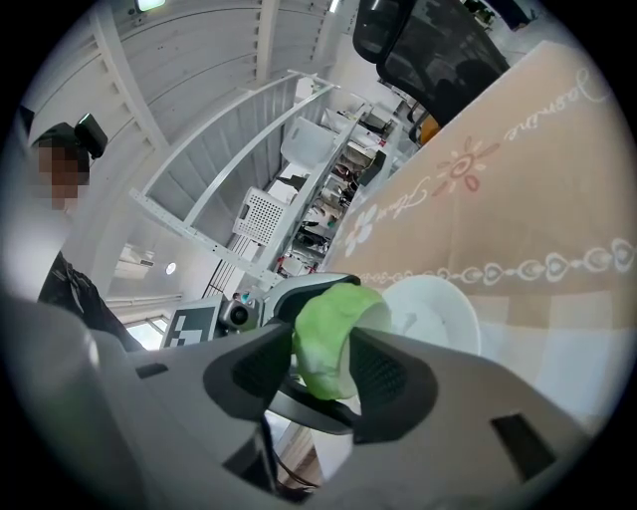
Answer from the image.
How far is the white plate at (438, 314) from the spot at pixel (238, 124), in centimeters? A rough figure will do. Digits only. 159
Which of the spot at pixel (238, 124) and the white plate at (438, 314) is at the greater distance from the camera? spot at pixel (238, 124)
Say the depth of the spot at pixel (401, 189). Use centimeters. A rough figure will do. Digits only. 29
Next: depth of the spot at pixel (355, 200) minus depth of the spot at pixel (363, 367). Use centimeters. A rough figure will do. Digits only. 124
